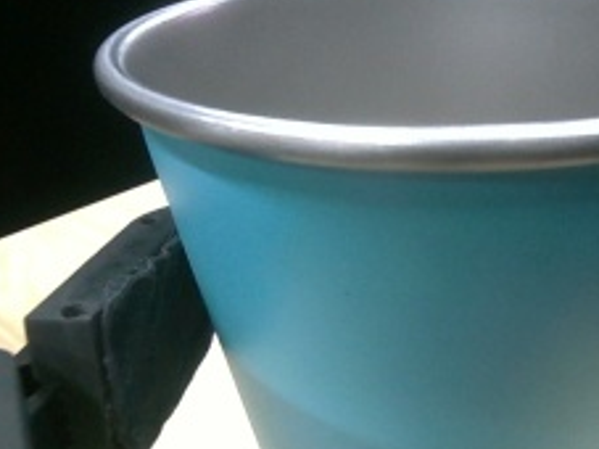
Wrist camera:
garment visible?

No

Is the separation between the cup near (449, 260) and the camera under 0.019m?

No

